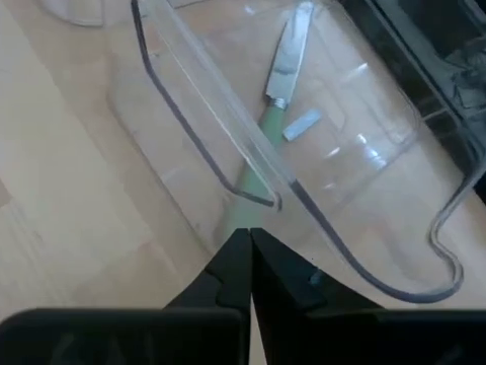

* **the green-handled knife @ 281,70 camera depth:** 24.0 cm.
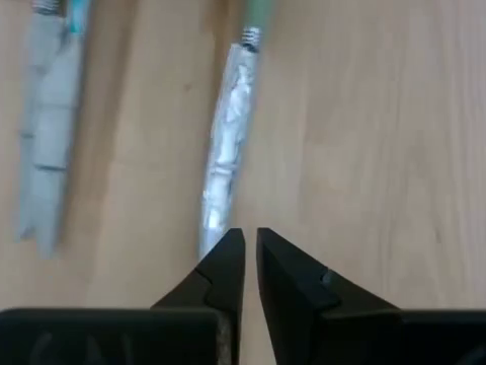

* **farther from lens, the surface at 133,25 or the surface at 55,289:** The surface at 133,25.
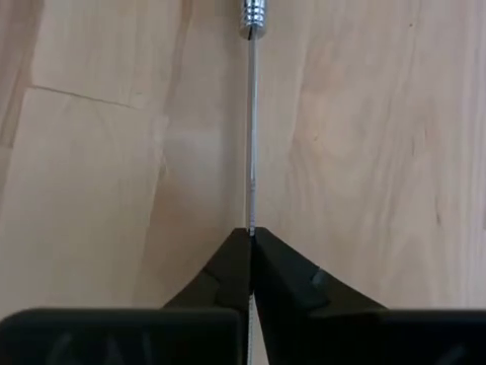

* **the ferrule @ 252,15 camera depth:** 11.3 cm.
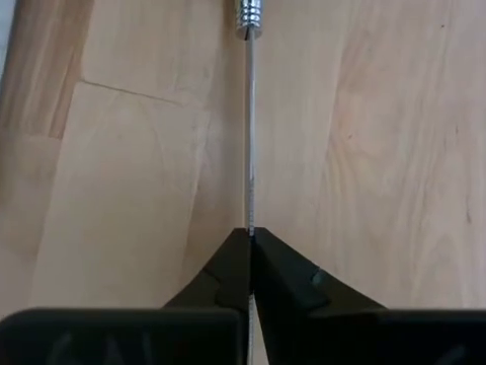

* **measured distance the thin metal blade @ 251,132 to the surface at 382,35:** 6.9 cm.
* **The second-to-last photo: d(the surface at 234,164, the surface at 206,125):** 1.7 cm.
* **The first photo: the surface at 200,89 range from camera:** 20.6 cm.
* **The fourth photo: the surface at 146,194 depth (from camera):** 10.8 cm.
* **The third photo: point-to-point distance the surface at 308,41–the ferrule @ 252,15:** 2.5 cm.
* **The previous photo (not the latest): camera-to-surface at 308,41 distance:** 12.6 cm.
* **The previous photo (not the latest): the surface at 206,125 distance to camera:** 11.4 cm.
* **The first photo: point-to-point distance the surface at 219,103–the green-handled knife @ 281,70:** 6.1 cm.
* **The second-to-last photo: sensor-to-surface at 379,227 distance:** 13.1 cm.
